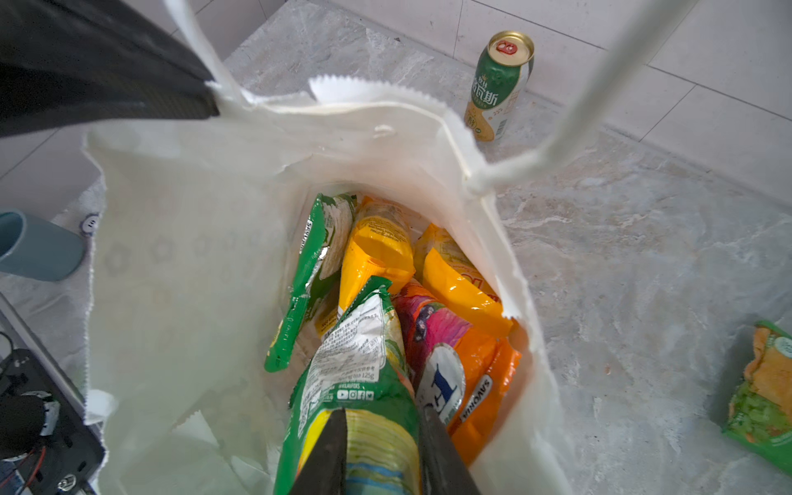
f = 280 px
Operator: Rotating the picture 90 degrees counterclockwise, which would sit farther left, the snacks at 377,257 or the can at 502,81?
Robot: the can
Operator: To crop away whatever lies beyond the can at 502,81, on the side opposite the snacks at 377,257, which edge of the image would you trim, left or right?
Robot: right
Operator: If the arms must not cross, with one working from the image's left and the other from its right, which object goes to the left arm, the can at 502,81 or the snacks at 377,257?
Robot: the snacks
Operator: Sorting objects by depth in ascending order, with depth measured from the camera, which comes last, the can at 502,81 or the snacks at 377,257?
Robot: the can
